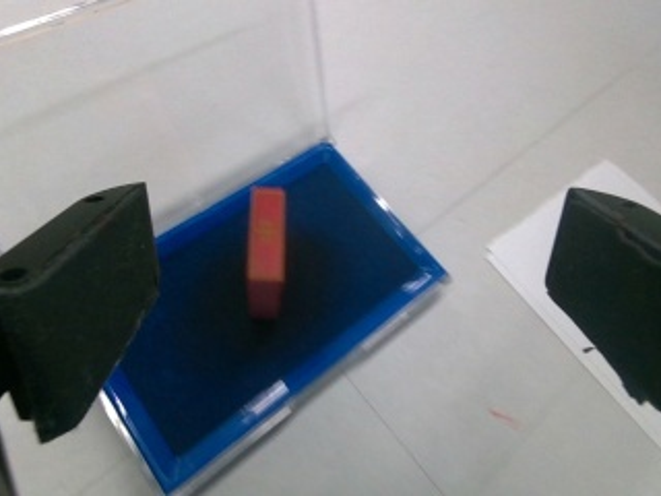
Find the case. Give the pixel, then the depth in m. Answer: (x=195, y=381), 0.158 m
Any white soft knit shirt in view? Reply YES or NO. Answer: NO
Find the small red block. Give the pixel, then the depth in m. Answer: (x=267, y=251), 0.145 m
